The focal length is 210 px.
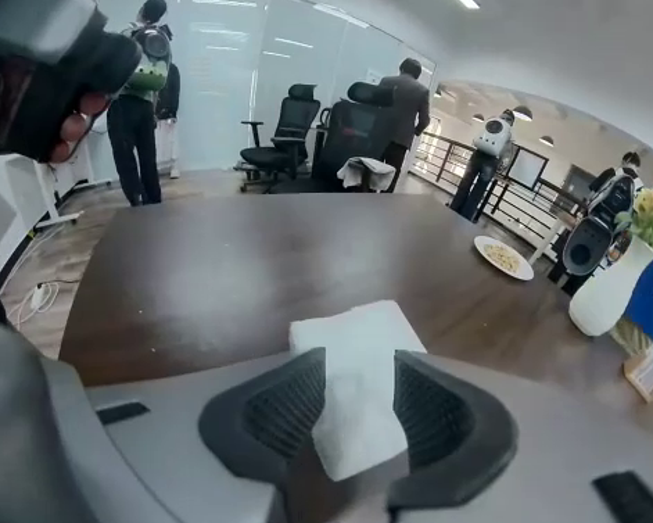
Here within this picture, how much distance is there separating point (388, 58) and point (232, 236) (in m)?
4.020

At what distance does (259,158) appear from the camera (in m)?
1.793

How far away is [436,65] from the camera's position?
2656mm

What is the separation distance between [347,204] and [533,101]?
3954 mm

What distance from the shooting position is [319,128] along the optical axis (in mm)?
1873

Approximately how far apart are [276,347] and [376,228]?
277 millimetres

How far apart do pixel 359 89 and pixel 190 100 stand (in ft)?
7.392

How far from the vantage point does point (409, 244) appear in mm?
353

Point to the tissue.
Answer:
[355,335]

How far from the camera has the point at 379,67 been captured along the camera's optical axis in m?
2.515

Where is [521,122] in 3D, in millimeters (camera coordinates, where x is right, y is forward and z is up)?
(3443, 2325, 2540)

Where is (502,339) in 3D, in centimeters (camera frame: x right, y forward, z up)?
(22.3, 20.5, -10.5)

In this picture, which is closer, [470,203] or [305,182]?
[305,182]

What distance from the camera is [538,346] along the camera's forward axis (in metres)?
0.194

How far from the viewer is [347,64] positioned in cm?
237.2

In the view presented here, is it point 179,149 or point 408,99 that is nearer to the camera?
point 408,99

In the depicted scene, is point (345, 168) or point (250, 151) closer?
point (345, 168)

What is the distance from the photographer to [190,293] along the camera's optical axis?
0.212 m
